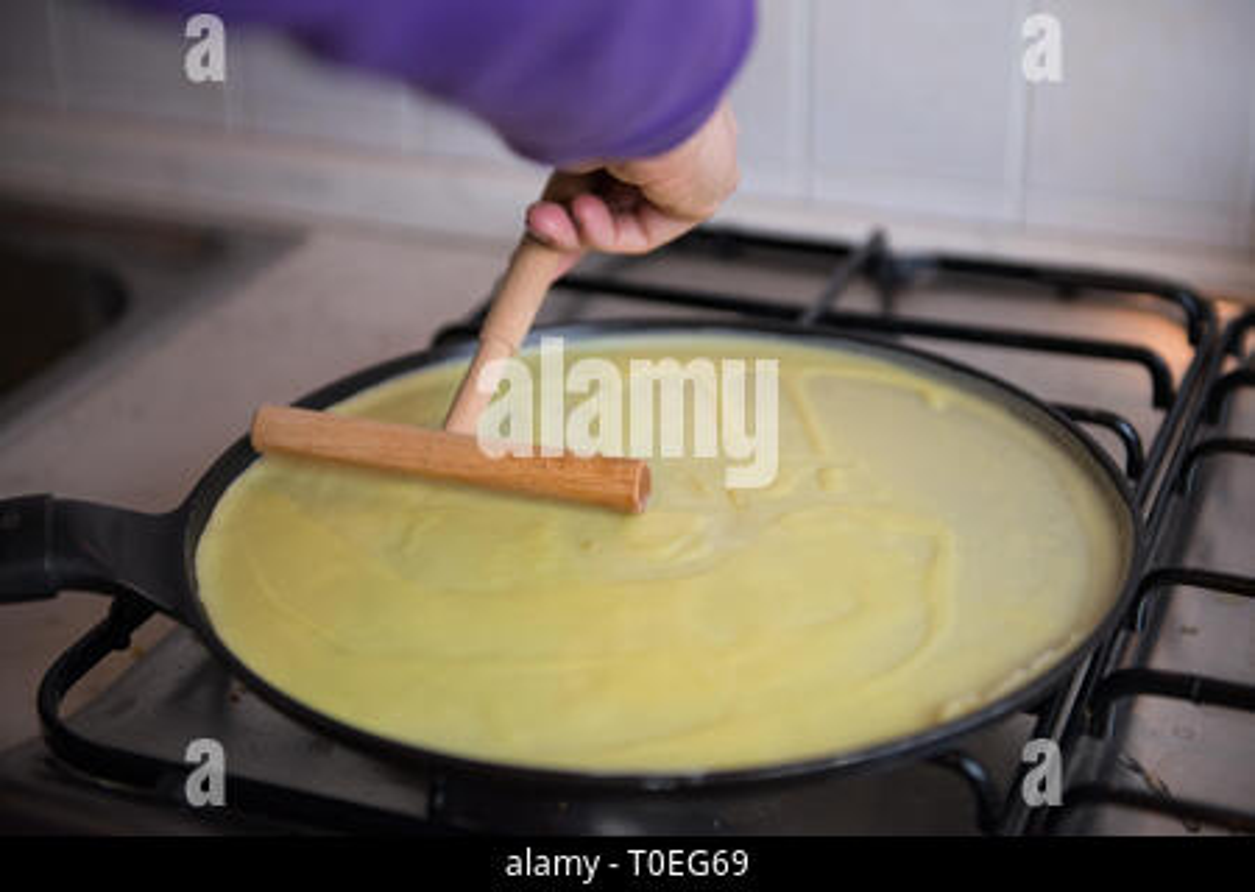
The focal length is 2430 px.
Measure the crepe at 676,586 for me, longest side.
~285 millimeters
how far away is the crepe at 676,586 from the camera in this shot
~752 millimeters
